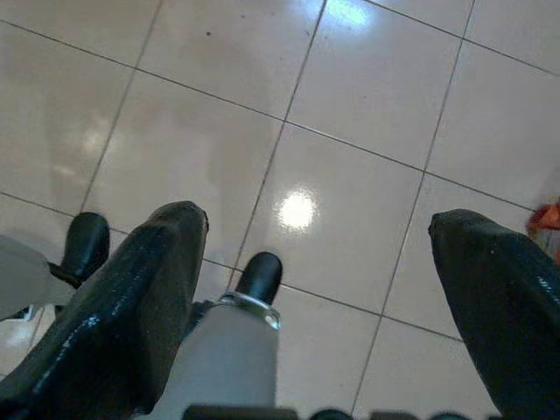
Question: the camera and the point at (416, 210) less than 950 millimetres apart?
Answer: yes

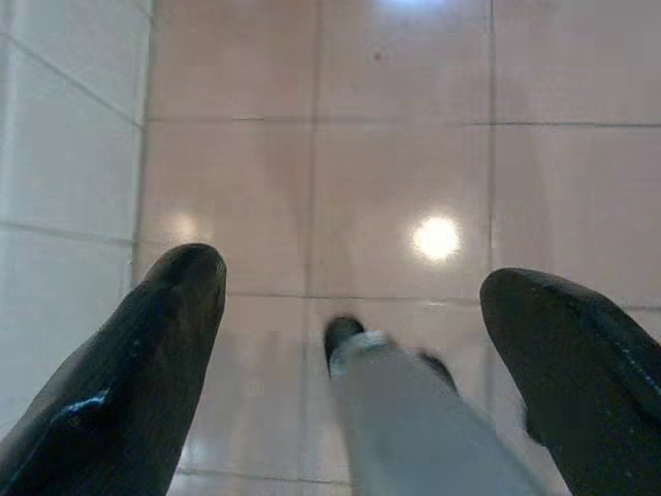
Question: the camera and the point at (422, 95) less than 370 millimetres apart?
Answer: no

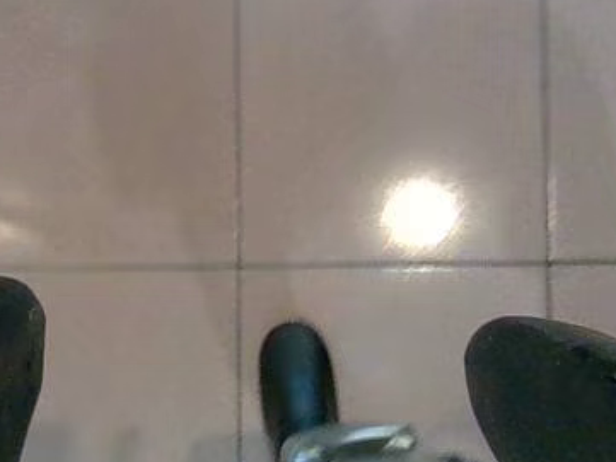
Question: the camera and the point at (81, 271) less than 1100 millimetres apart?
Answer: yes

